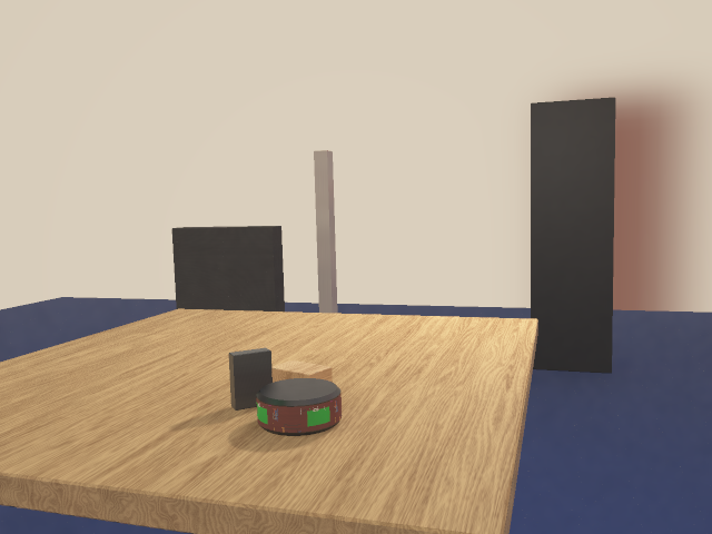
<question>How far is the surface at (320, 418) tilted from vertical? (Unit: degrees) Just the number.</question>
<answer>0</answer>
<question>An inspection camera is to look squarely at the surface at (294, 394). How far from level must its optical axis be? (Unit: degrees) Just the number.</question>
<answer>90</answer>
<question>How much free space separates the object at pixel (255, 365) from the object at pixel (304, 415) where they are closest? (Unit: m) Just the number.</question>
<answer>0.027</answer>
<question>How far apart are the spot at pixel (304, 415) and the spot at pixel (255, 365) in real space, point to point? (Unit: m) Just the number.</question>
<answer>0.114</answer>
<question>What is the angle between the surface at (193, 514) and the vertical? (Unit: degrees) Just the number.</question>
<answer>0</answer>
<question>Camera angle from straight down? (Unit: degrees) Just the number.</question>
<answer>84</answer>
